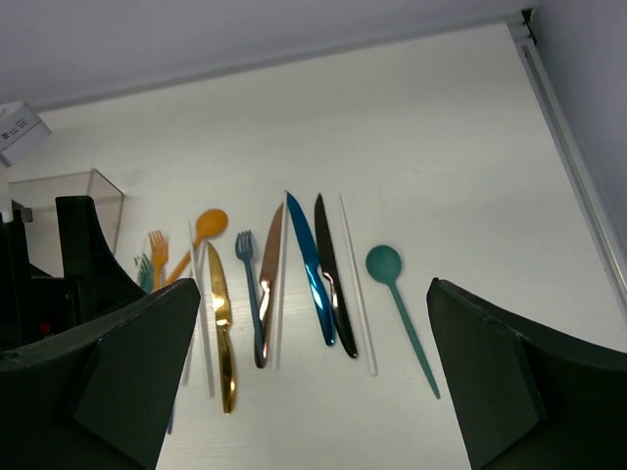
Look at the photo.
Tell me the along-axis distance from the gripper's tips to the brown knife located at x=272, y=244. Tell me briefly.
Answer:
238 millimeters forward.
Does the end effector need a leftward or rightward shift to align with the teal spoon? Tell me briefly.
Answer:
Right.
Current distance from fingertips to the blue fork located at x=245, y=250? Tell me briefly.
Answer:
356 millimeters.
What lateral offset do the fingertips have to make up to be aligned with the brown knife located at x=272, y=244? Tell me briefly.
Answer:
Something like 50 millimeters to the left.
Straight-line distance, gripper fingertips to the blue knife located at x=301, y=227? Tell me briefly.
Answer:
Roughly 358 millimeters.
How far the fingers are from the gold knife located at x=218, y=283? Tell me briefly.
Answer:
About 368 millimeters from the gold knife located at x=218, y=283.
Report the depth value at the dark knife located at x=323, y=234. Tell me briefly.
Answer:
The camera is 497 millimeters from the dark knife located at x=323, y=234.
